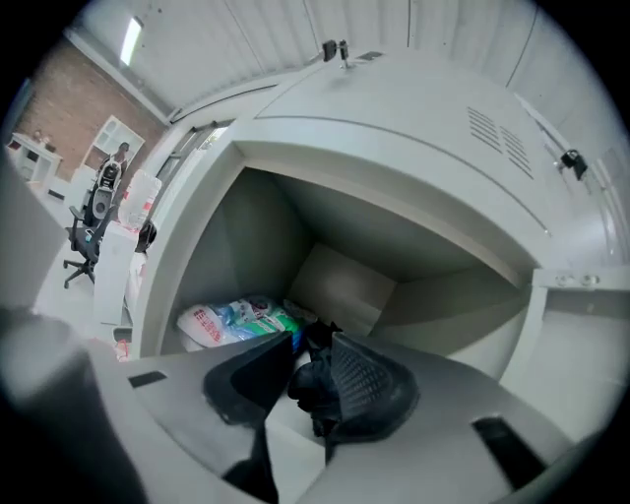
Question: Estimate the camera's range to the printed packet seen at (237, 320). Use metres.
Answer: 0.16 m

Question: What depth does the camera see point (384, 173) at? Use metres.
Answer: 0.07 m

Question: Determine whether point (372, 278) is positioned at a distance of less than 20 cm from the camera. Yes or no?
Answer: no

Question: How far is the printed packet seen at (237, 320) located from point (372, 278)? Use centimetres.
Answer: 37 cm

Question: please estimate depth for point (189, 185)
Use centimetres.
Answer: 10 cm

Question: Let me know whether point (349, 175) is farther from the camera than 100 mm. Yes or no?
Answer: no

